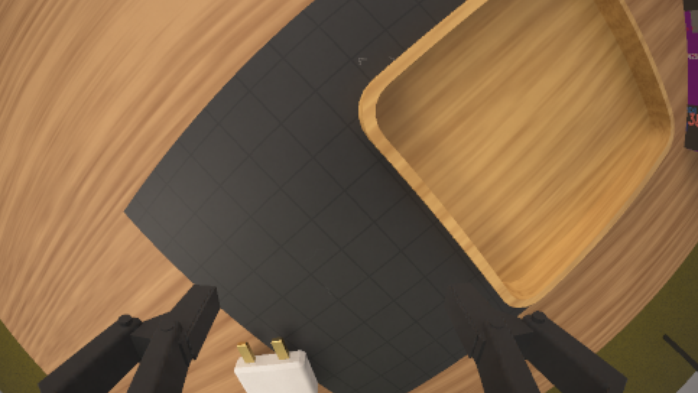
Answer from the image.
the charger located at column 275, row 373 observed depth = 166 mm
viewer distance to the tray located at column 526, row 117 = 144 mm
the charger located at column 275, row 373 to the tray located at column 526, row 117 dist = 196 mm
